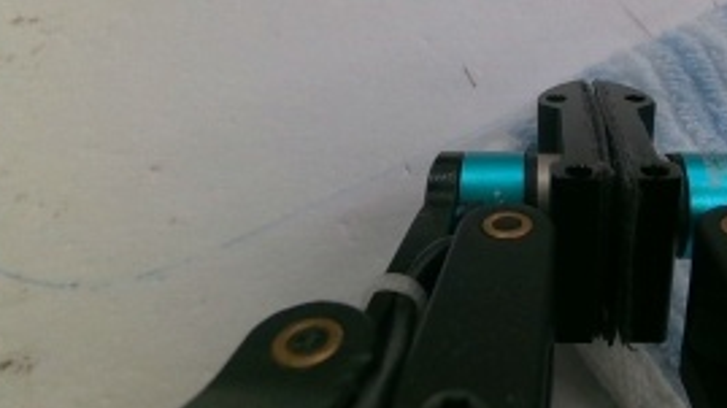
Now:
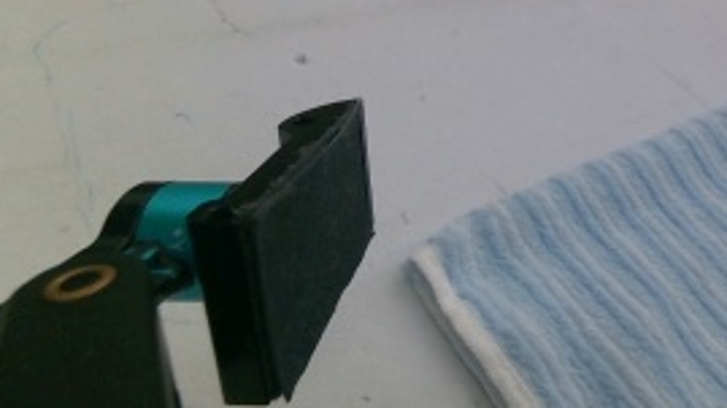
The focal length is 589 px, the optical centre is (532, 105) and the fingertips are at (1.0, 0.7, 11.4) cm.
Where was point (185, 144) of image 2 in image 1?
out of view
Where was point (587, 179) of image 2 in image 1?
out of view
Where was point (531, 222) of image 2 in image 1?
[695, 95]
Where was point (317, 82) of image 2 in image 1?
out of view
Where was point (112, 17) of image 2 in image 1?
out of view
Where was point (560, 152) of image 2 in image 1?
out of view
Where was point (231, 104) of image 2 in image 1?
out of view
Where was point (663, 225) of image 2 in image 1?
out of view
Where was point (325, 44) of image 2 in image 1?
out of view
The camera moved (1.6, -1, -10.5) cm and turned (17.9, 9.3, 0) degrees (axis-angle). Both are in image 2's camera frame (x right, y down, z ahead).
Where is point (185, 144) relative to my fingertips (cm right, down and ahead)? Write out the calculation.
Match in image 1: out of view, so can't triangulate
Depth: about 21.7 cm
Right of the camera = (x - centre x) * depth / focal length = (185 - 532) * 21.7 / 589 = -12.8 cm
Down from the camera = (y - centre y) * depth / focal length = (144 - 105) * 21.7 / 589 = 1.4 cm
From the fingertips = (right, down, depth) - fingertips = (-12.8, 1.4, 21.7) - (1.0, 0.7, 11.4) = (-13.8, 0.7, 10.3) cm
Would the fingertips close on that exact spot? no
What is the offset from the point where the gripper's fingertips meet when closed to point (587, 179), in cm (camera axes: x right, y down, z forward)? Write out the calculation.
Match in image 1: out of view, so can't triangulate
Depth: about 25.5 cm
Right of the camera = (x - centre x) * depth / focal length = (587 - 532) * 25.5 / 589 = 2.4 cm
Down from the camera = (y - centre y) * depth / focal length = (179 - 105) * 25.5 / 589 = 3.2 cm
From the fingertips = (right, down, depth) - fingertips = (2.4, 3.2, 25.5) - (1.0, 0.7, 11.4) = (1.4, 2.5, 14.1) cm
Would the fingertips close on that exact spot? no
